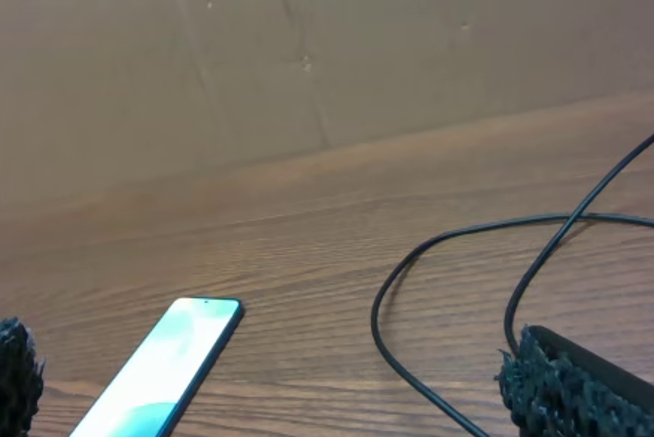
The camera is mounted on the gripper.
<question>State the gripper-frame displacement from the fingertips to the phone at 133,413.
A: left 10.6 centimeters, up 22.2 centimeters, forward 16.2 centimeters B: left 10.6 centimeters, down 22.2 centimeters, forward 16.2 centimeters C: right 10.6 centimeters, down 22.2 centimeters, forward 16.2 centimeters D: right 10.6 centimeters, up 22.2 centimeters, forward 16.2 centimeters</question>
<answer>B</answer>
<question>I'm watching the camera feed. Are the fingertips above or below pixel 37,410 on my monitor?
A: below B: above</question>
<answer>B</answer>
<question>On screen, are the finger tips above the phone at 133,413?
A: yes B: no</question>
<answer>A</answer>
